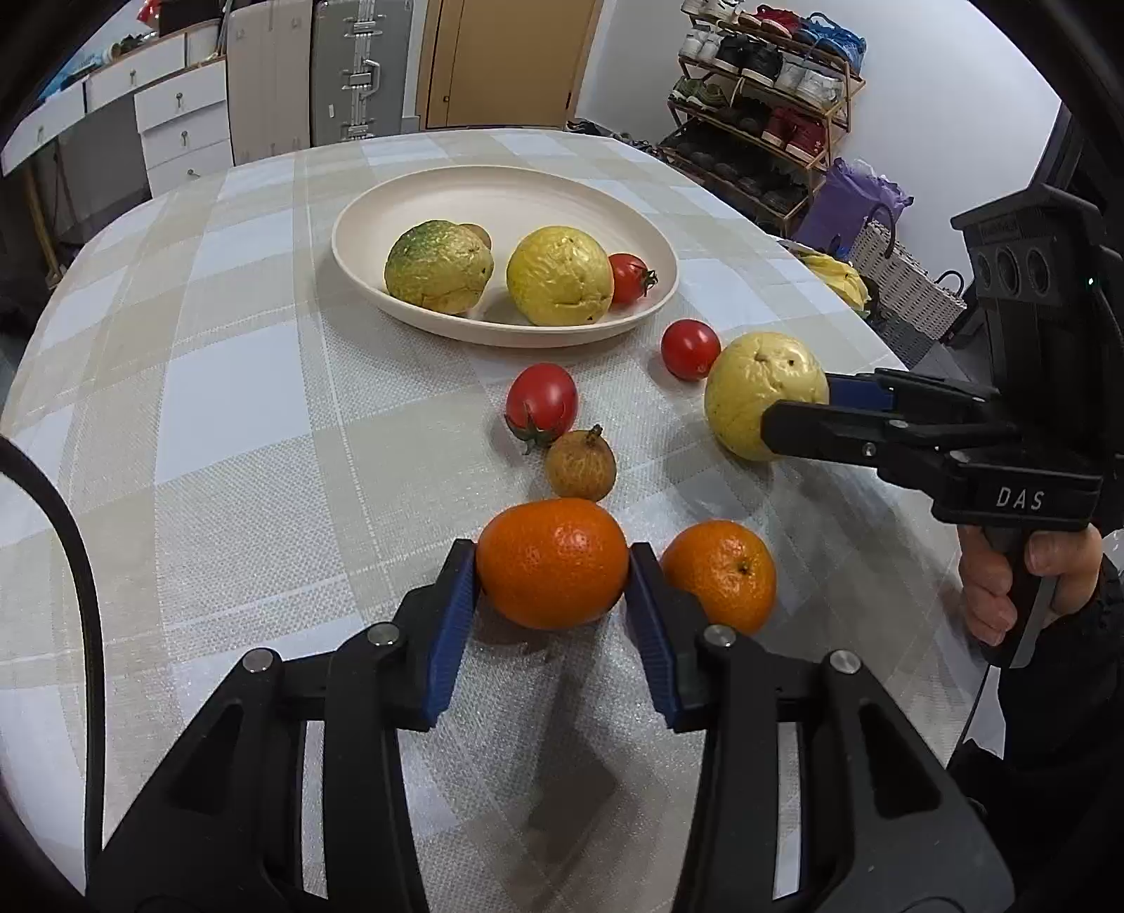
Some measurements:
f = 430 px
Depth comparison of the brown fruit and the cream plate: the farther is the cream plate.
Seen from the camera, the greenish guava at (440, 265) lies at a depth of 0.160 metres.
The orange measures 0.039 metres across.
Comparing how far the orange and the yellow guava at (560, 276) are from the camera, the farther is the yellow guava.
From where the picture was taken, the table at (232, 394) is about 0.151 metres away.
